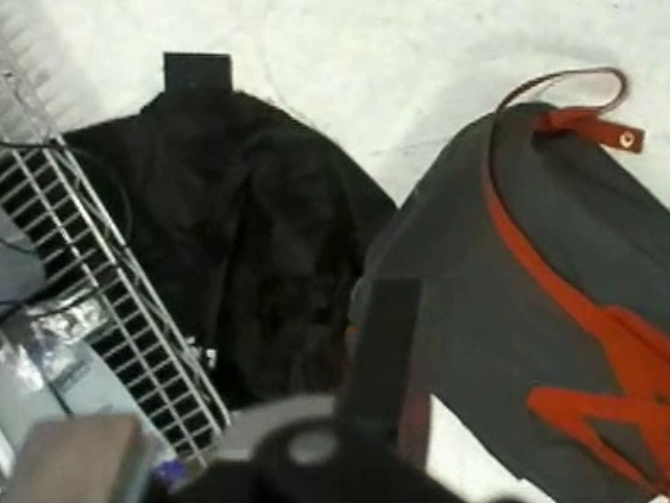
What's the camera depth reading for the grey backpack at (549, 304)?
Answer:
1135 mm from the camera.
